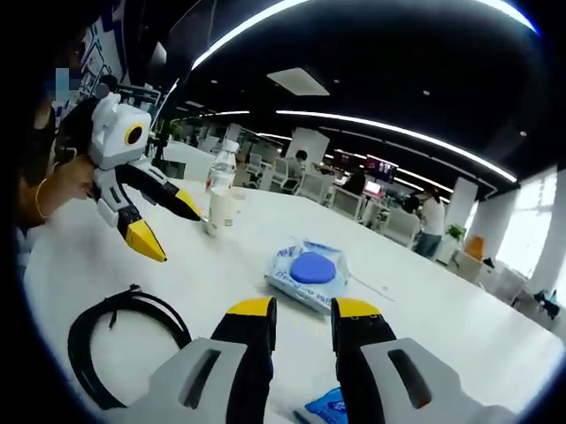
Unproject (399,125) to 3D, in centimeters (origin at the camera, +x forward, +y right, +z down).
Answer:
(357.0, 223.0, -205.6)

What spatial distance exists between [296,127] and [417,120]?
10.144 feet

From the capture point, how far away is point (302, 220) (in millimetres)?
668

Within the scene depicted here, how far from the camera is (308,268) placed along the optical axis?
314mm

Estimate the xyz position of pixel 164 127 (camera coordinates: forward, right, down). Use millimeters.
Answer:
(645, -658, -418)

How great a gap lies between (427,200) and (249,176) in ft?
13.70

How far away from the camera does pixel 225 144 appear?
0.35 metres

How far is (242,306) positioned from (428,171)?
5543 mm

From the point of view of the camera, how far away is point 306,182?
352.3 centimetres

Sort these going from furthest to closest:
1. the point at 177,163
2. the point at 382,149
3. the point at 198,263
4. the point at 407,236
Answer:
the point at 382,149, the point at 407,236, the point at 177,163, the point at 198,263

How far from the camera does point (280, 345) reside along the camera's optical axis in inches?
6.41

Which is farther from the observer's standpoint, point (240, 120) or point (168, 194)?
point (240, 120)

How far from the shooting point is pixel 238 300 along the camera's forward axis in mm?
207

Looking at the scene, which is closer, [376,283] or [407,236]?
[376,283]

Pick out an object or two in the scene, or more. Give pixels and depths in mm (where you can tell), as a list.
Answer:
- flat wipes packet (310,275): 295 mm
- coiled black cable (119,340)

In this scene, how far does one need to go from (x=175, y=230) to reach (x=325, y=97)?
4.47 metres

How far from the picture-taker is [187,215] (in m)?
0.22

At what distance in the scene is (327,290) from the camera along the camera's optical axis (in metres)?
0.27
